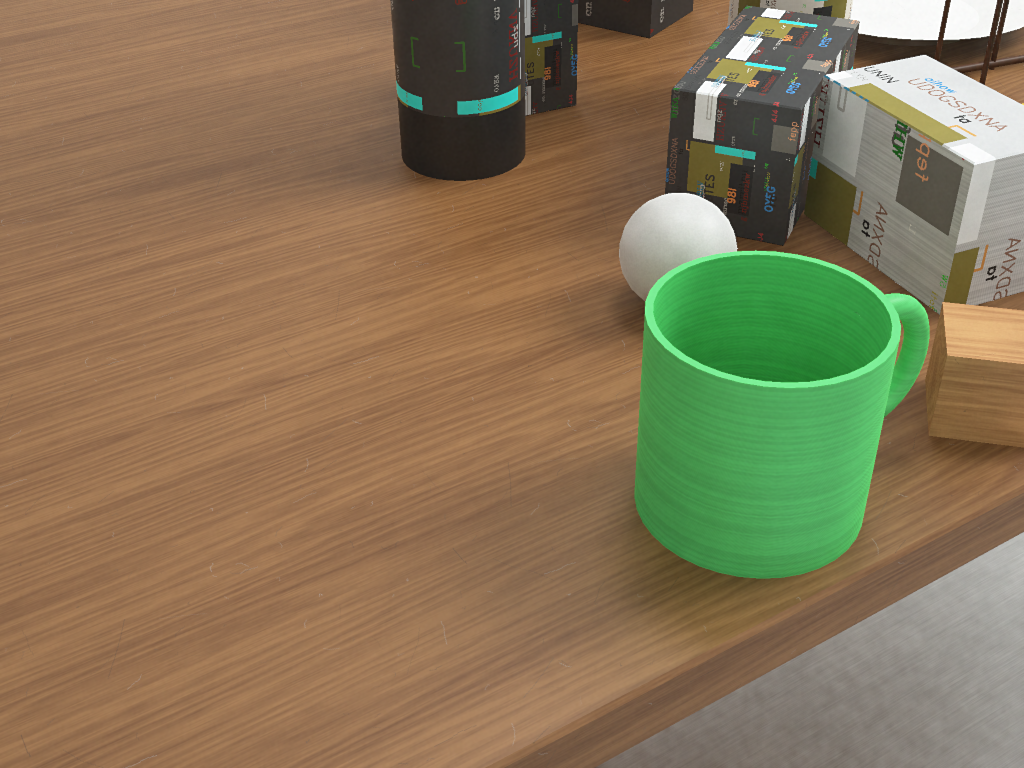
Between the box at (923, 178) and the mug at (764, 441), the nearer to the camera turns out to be the mug.
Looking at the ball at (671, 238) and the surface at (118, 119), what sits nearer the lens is the ball at (671, 238).
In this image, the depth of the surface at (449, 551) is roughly 47 centimeters.
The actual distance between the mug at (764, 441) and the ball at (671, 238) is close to 17 centimeters.
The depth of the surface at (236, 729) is 41 centimeters.
